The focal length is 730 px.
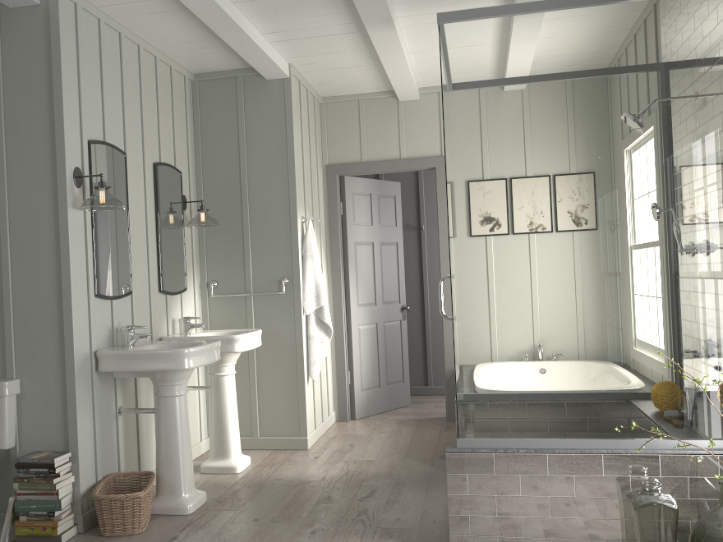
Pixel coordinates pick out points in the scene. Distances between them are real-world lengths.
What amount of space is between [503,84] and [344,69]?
2490 mm

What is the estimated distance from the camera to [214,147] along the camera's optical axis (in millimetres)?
5321

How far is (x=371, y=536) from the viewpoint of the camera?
3417 millimetres

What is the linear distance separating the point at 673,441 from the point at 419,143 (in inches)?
143

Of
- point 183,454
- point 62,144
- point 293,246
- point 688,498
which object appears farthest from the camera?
point 293,246

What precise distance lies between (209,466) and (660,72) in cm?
341

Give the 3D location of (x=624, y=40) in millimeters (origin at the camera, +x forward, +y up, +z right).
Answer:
(3093, 959, 1094)

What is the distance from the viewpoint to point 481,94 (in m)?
3.18

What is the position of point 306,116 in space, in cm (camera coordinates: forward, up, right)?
(568, 121, -43)

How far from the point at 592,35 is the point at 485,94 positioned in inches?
19.4

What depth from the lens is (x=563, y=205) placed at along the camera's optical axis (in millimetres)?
3130

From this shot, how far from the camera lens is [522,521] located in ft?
10.2

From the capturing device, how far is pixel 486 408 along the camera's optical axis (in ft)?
10.4

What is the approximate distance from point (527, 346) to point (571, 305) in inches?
10.1

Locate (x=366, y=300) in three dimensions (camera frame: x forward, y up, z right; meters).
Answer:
(6.41, -0.26, 0.04)

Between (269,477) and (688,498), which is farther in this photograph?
(269,477)

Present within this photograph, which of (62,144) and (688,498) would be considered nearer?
(688,498)

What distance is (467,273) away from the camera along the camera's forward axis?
3.19m

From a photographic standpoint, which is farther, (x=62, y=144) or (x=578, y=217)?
(x=62, y=144)

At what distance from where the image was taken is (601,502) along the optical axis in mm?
3061

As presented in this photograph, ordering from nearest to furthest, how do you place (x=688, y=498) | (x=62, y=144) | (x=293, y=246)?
(x=688, y=498)
(x=62, y=144)
(x=293, y=246)

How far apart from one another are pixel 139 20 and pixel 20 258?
1.57 m

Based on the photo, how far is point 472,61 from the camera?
10.5 ft
